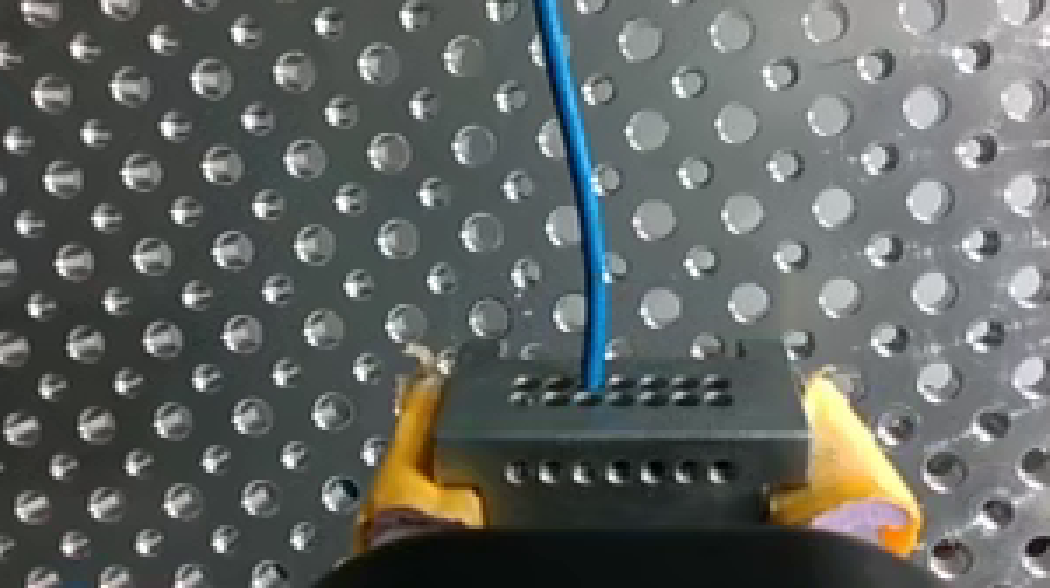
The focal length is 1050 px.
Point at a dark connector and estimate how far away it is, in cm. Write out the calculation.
Location: (628, 435)
Edge pixels: (435, 444), (805, 431)
Apparent span = √((805 − 435)² + (444 − 431)²) = 370 px
Actual span ≈ 4.1 cm
Distance from the camera = focal length × actual span ÷ apparent span = 1050 × 4.1 ÷ 370 = 11.6 cm
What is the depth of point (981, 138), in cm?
22.7
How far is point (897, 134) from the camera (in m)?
0.229
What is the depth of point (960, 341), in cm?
23.3
